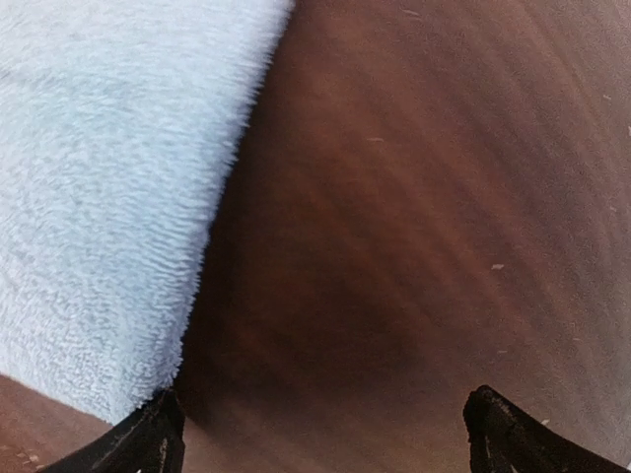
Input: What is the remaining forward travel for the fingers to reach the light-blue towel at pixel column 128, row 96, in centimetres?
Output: 2.6 cm
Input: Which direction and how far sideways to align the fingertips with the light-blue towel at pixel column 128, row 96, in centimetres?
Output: left 5.6 cm
